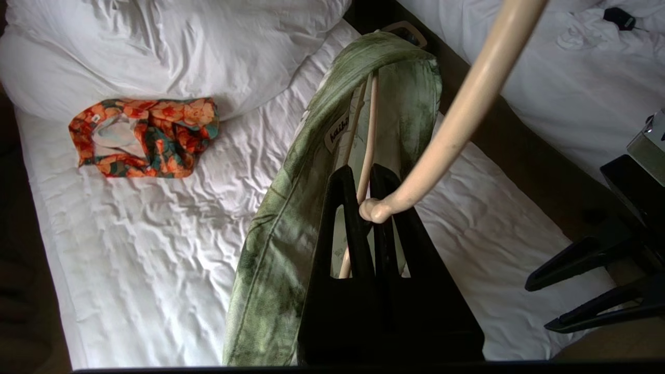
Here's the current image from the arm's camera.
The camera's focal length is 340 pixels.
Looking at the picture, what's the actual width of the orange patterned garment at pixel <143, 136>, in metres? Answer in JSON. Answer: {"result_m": 0.227}
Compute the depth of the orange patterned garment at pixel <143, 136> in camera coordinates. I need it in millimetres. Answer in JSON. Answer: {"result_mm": 929}
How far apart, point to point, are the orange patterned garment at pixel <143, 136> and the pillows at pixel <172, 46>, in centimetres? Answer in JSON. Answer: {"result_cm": 26.8}
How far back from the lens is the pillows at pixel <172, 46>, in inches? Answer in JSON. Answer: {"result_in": 36.8}
